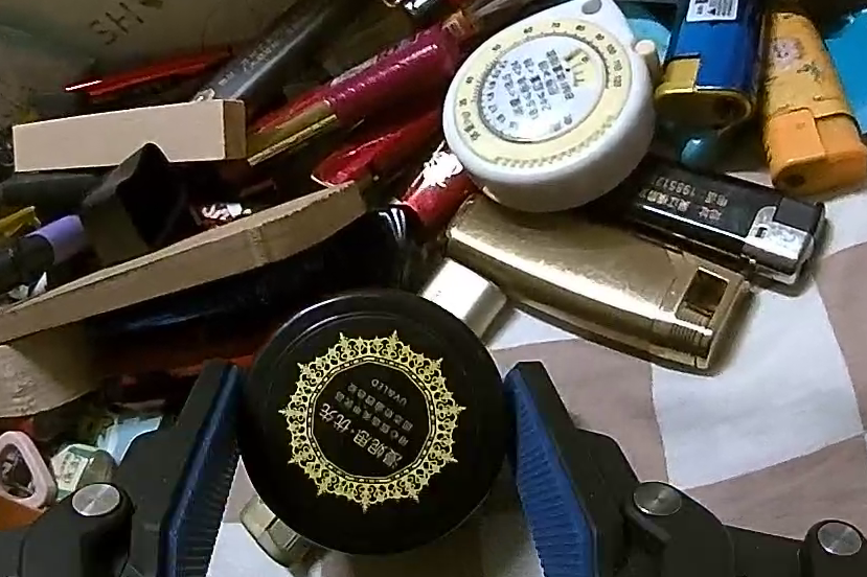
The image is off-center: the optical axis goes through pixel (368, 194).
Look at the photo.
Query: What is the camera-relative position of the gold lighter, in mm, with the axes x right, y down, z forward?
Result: (52, 17, 125)
